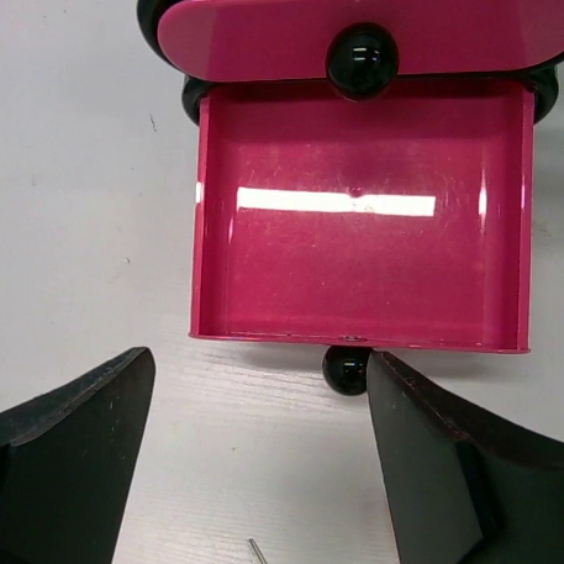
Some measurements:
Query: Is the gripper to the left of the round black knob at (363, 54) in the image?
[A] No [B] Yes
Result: [B]
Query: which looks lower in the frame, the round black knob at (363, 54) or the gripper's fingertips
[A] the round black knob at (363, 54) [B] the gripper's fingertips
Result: [B]
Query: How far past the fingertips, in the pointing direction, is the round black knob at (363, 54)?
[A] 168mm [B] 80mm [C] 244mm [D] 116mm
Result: [D]
